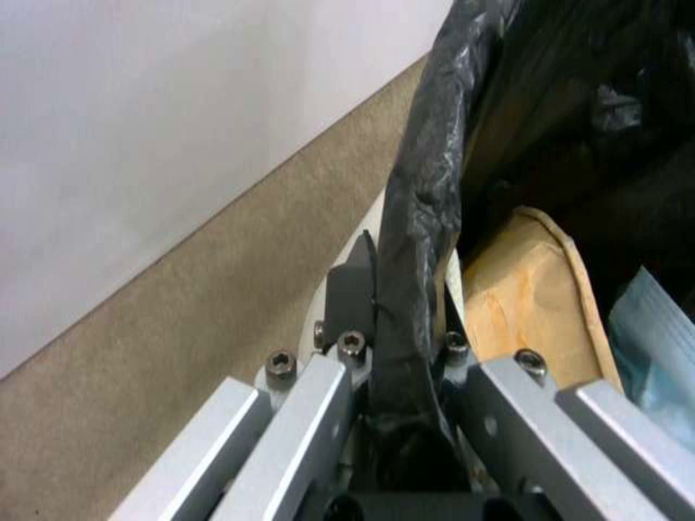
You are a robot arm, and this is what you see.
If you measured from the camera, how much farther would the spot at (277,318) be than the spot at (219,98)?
9.7 centimeters
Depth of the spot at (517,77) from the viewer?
14.9 centimeters
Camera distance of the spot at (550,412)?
7.1 centimeters
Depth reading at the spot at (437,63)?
12.0 centimeters
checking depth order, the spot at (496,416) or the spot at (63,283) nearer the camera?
The spot at (496,416)
